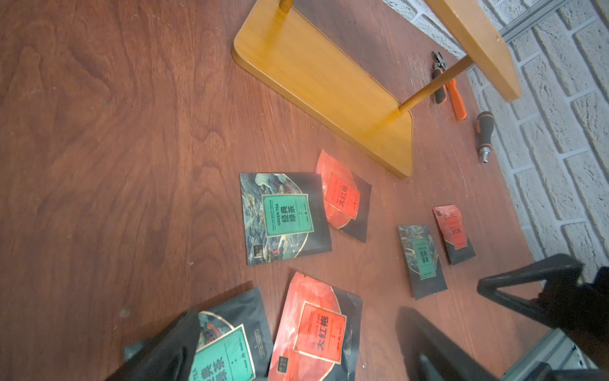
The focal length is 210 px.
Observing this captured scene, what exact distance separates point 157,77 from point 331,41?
0.247 m

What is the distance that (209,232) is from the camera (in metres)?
0.178

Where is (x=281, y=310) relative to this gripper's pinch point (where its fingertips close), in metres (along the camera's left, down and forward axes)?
(0.016, 0.045, 0.095)

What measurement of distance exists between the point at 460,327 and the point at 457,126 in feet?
1.361

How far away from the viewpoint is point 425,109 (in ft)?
1.456

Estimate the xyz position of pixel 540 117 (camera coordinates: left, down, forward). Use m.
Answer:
(-0.636, -0.194, 0.561)

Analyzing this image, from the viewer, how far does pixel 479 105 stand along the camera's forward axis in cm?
67.7

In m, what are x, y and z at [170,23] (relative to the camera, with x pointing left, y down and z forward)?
(0.128, -0.159, 0.210)

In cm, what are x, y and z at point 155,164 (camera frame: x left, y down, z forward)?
(11.6, -2.4, 17.2)

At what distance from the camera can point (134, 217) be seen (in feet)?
0.513

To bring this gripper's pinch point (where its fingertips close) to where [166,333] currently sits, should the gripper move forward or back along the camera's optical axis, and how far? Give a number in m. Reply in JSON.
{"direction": "back", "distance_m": 0.018}

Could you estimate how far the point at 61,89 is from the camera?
0.155 m

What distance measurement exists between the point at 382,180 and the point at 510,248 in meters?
0.405

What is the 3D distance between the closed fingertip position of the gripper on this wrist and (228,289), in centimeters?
10.0

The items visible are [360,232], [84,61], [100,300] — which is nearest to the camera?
[100,300]

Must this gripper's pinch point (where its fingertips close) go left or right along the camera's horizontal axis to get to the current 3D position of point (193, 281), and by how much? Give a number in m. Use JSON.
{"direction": "left", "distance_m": 0.082}

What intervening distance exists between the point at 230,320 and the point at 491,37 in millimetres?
377

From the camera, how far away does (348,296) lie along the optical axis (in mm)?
227

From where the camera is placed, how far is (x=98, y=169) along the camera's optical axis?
154 millimetres

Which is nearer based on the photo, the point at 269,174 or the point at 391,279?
the point at 269,174

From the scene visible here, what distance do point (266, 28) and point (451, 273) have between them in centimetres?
41.6

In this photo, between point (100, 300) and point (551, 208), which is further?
point (551, 208)

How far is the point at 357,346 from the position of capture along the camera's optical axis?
0.216 meters

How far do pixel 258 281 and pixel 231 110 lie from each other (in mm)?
159

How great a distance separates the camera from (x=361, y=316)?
228 mm

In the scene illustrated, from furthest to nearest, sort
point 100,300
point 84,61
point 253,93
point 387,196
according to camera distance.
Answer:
1. point 387,196
2. point 253,93
3. point 84,61
4. point 100,300
